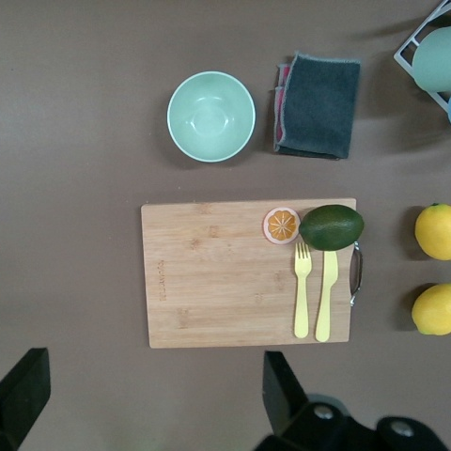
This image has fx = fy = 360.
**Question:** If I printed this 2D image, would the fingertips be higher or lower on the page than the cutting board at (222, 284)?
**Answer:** lower

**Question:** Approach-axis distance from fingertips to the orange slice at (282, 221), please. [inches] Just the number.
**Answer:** 15.5

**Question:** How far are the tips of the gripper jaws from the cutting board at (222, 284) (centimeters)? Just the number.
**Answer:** 42.1

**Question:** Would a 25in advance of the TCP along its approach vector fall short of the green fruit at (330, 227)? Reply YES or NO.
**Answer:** NO

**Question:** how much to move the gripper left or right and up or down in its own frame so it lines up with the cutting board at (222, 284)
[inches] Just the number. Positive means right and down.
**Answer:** (3.0, 3.1)

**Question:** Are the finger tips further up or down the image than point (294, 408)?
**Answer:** up

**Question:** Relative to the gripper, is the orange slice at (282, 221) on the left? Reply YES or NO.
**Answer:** NO

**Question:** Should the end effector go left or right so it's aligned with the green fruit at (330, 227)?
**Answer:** right

